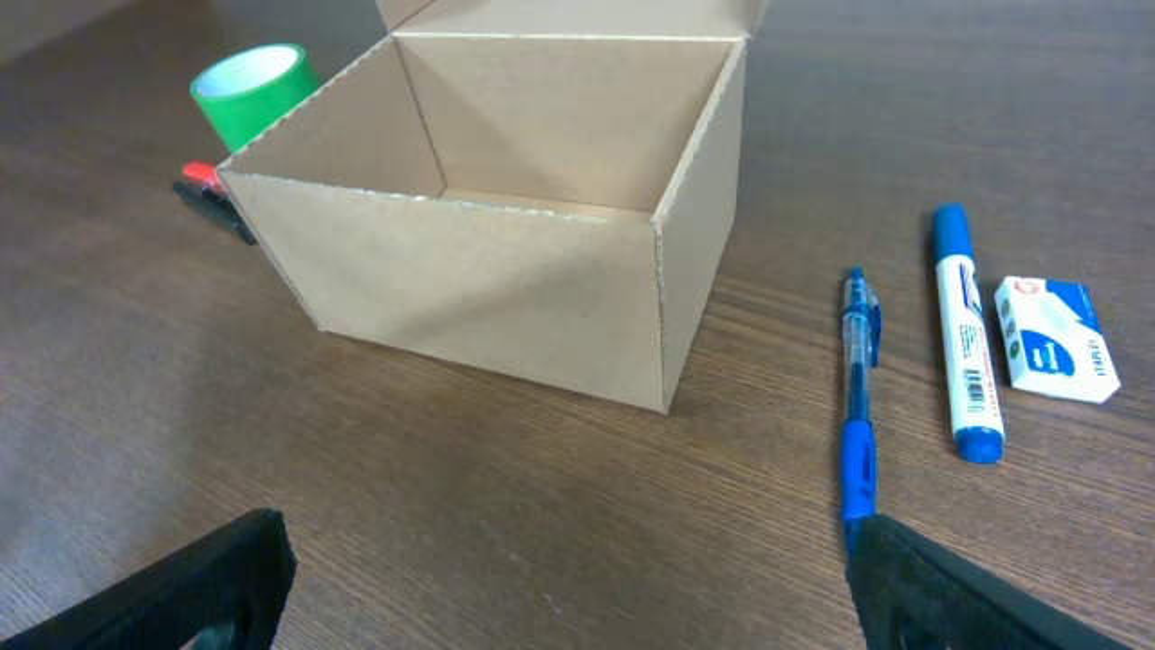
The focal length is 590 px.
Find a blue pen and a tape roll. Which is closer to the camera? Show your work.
Blue pen: pixel (863, 313), depth ≈ 26.0 cm
Tape roll: pixel (266, 92), depth ≈ 42.8 cm
Comparison: 26.0 < 42.8
Closer to the camera: blue pen
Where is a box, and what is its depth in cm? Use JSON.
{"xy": [479, 237], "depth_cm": 21.2}
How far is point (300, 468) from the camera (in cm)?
26.3
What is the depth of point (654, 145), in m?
0.309
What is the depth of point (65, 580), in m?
0.244
